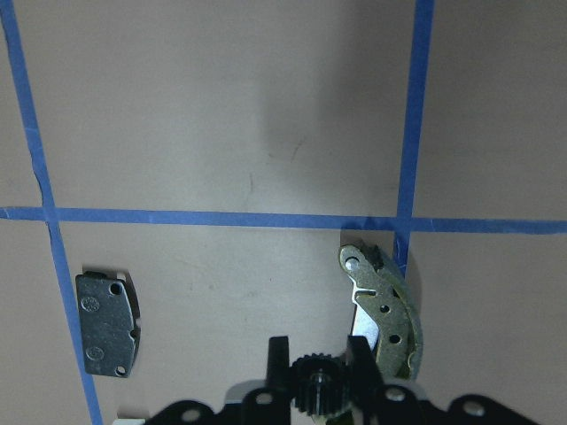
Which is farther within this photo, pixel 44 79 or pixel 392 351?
pixel 392 351

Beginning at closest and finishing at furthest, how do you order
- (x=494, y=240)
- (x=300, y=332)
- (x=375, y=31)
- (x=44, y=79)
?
1. (x=375, y=31)
2. (x=44, y=79)
3. (x=494, y=240)
4. (x=300, y=332)

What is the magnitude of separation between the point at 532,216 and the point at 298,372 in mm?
199

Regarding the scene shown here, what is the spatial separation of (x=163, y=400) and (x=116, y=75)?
25.7 cm

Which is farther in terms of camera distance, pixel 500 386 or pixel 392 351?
pixel 500 386

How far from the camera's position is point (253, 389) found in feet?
0.382

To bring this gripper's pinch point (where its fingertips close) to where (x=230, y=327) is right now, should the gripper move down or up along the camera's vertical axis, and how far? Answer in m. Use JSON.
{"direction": "down", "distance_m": 0.028}

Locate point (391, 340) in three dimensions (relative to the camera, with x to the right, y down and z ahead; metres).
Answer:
(0.074, 0.089, 0.288)

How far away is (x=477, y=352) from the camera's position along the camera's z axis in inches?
12.04

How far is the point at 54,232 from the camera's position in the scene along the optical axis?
0.948ft

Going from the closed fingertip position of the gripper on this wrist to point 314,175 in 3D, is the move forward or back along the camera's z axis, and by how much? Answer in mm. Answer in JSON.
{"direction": "forward", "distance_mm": 103}

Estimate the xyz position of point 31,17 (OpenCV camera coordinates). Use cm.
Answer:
(-14.8, -11.5, 23.8)

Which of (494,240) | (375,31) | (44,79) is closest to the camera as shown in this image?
(375,31)

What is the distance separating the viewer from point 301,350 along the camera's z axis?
31.4cm

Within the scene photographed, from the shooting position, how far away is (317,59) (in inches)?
9.33

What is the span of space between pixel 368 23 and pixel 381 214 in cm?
11.6

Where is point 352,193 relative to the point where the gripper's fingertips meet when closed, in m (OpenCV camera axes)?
(0.030, -0.071, 0.106)

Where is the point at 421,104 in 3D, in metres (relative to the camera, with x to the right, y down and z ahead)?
(0.080, -0.065, 0.243)

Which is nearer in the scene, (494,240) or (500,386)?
(494,240)

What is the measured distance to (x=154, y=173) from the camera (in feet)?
0.882

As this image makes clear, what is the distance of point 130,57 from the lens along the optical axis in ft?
0.796

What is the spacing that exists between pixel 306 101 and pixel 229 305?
15.7 cm

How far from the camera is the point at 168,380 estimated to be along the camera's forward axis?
33.3cm

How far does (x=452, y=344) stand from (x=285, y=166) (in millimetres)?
183

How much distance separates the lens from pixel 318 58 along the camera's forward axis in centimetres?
23.7

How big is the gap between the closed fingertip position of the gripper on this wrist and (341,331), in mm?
151

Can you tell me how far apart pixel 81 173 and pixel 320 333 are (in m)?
0.202
